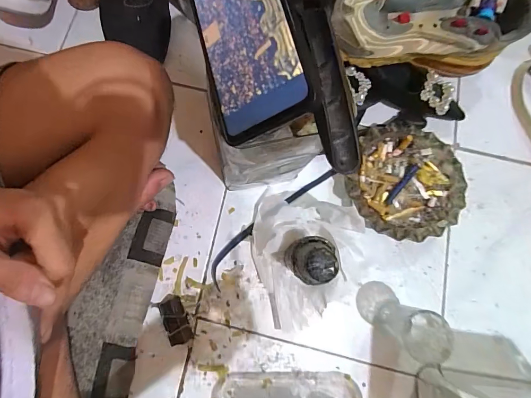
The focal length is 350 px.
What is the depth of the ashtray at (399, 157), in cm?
45.7
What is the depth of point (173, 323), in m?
0.417
